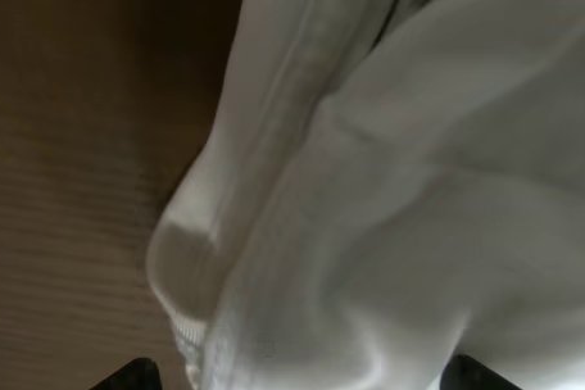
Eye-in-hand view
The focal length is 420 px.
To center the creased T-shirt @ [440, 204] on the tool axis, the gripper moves 3 cm to the right and 4 cm up.
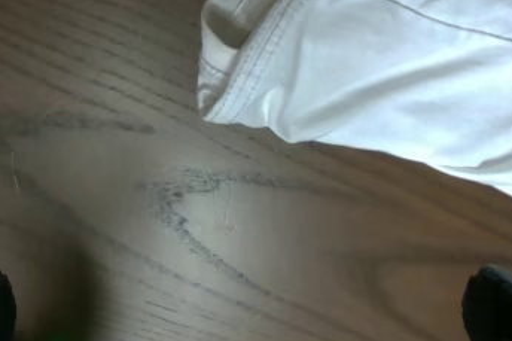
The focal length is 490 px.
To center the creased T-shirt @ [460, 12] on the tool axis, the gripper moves 9 cm to the right and 3 cm up.
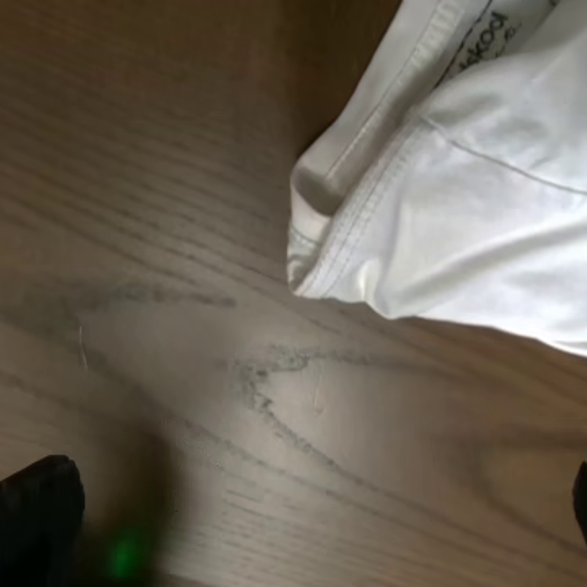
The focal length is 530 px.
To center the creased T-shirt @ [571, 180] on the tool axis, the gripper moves 9 cm to the right and 3 cm up.
